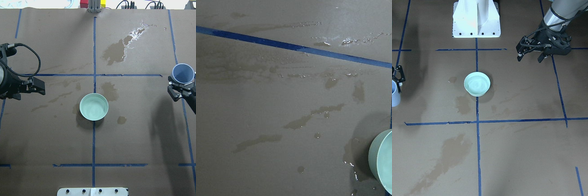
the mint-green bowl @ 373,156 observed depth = 33.7 centimeters
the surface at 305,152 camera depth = 34.2 centimeters
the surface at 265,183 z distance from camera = 32.6 centimeters
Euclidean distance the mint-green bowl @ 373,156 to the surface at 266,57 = 23.8 centimeters
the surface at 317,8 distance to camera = 36.0 centimeters
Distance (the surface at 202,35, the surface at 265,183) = 24.1 centimeters
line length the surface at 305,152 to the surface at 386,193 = 17.4 centimeters
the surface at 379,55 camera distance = 38.2 centimeters
